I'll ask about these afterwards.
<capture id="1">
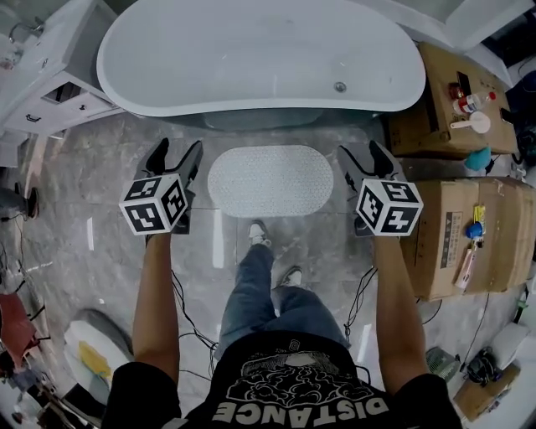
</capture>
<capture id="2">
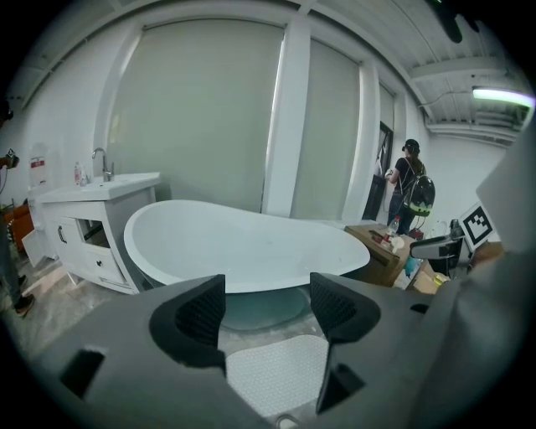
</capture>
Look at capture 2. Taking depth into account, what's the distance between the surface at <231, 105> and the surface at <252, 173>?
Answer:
601 mm
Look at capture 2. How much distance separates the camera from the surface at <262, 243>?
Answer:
960 mm
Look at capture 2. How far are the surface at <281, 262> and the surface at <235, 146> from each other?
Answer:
1006 mm
